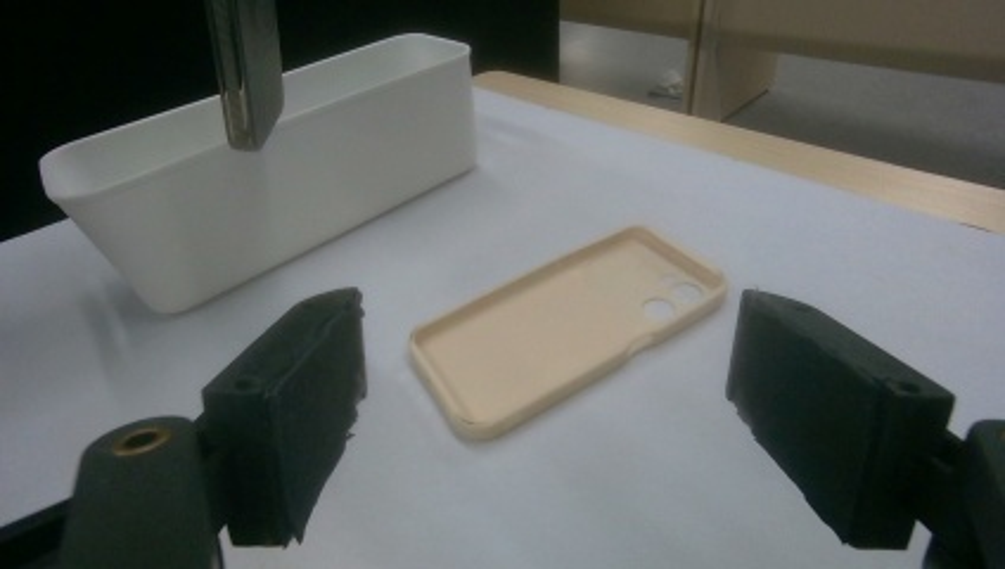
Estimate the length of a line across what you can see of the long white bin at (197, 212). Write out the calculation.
Real size: about 25.7 cm
Edges: (91, 238), (472, 113)
Apparent size = sqrt((472 - 91)^2 + (238 - 113)^2) = 401 px
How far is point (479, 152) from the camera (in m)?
0.456
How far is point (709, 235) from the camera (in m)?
0.331
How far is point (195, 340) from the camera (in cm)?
31.2
